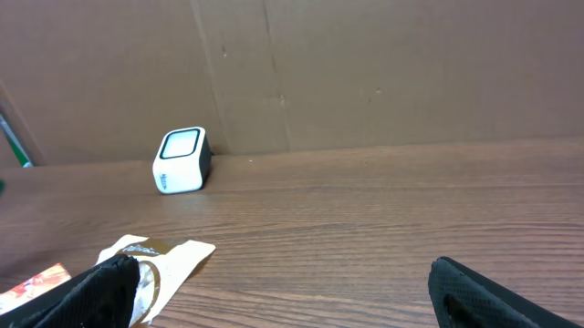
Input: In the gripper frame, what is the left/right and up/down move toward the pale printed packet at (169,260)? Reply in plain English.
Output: The in-plane displacement from the gripper axis to the pale printed packet at (169,260) amounts to 160 millimetres to the left and 208 millimetres down.
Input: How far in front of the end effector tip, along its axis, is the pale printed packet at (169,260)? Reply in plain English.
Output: Along the gripper's pointing direction, the pale printed packet at (169,260) lies ahead of the fingertips by 228 millimetres.
